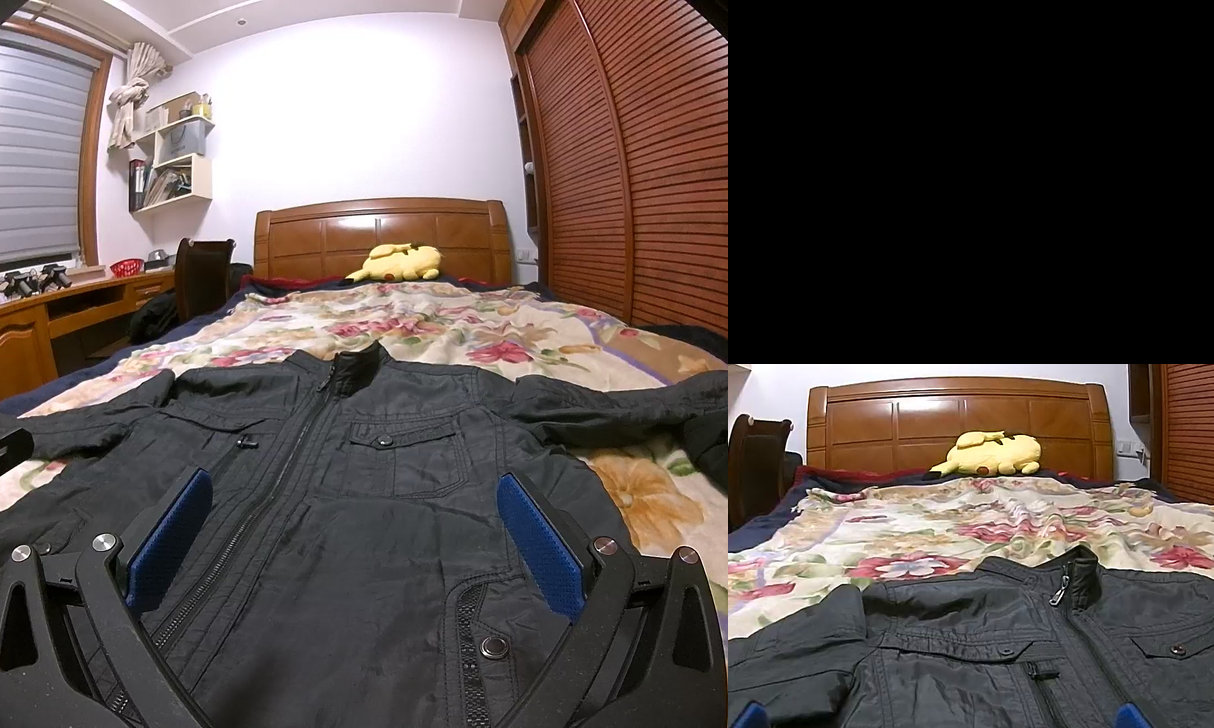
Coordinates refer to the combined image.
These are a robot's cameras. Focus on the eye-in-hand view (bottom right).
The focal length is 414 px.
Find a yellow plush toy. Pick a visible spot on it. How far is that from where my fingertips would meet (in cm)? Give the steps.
Where the fingertips would meet: pixel (943, 692), depth: about 13.1 cm
Yellow plush toy: pixel (995, 455), depth: about 165.4 cm
Forward = object depth - fingertip depth = 165.4 - 13.1 = 152.3 cm
Right of the fingertips: about 21.6 cm
Down from the fingertips: about -57.7 cm
Total distance = sqrt(forward^2 + right^2 + down^2) = sqrt(152.3^2 + 21.6^2 + (-57.7)^2) = 164.3 cm
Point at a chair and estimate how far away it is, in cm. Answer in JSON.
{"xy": [756, 468], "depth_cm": 130.1}
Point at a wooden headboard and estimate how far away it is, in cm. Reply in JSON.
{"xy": [962, 421], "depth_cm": 181.0}
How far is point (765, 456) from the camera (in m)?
1.342
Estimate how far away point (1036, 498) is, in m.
1.394
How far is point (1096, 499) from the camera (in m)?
1.408
